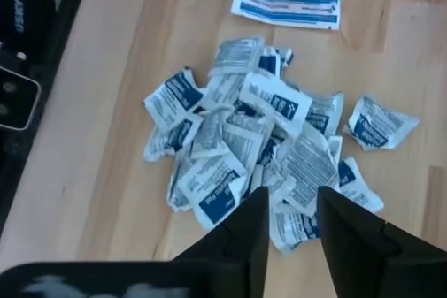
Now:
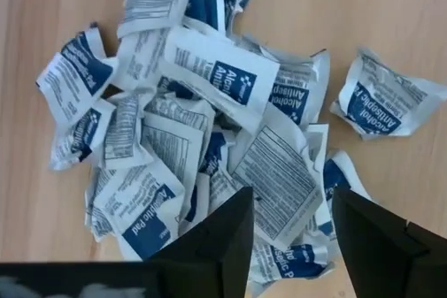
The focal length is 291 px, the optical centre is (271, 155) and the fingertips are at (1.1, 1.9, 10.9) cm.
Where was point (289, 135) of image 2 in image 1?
[318, 141]
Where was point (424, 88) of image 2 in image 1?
[402, 118]
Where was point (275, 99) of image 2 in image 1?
[308, 120]
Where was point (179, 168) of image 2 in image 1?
[243, 160]
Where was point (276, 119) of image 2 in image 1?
[310, 131]
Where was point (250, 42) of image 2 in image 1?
[292, 85]
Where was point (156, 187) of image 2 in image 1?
[227, 170]
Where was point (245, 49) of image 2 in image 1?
[291, 88]
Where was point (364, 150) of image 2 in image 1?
[364, 157]
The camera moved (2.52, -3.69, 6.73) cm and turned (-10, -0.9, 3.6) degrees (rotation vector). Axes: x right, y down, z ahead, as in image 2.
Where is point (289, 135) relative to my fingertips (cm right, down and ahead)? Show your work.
In image 1: (318, 141)
Lens distortion: small
Corrected for the turn = (318, 141) rotated by (10, 0.9, -3.6) degrees = (321, 86)
Shift in y = 86 - 135 = -49 px
Pixels from centre = 86 - 155 = -69 px
Depth = (focal length * move down - pixels from centre * move ahead) / shift = (291 * (-3.69) - (-69) * 6.73) / (-49) = (-1073.79 - (-464.37)) / (-49) = -609.42 / (-49) = 12.4 cm
Right of the camera = (x - centre x) * depth / focal length = (289 - 271) * 12.4 / 291 = 0.8 cm
Down from the camera = (y - centre y) * depth / focal length = (135 - 155) * 12.4 / 291 = -0.9 cm
From the fingertips = (right, down, depth) - fingertips = (0.8, -0.9, 12.4) - (1.1, 1.9, 10.9) = (-0.3, -2.8, 1.5) cm
Between the fingers? no
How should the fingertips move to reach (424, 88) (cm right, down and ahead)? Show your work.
In image 1: (402, 118)
Lens distortion: small
Corrected for the turn = (402, 118) rotated by (10, 0.9, -3.6) degrees = (409, 55)
Shift in y = 55 - 88 = -33 px
Pixels from centre = 55 - 155 = -100 px
Depth = (focal length * move down - pixels from centre * move ahead) / shift = (291 * (-3.69) - (-100) * 6.73) / (-33) = (-1073.79 - (-673)) / (-33) = -400.79 / (-33) = 12.1 cm
Right of the camera = (x - centre x) * depth / focal length = (424 - 271) * 12.1 / 291 = 6.4 cm
Down from the camera = (y - centre y) * depth / focal length = (88 - 155) * 12.1 / 291 = -2.8 cm
From the fingertips = (right, down, depth) - fingertips = (6.4, -2.8, 12.1) - (1.1, 1.9, 10.9) = (5.3, -4.7, 1.2) cm
Between the fingers? no
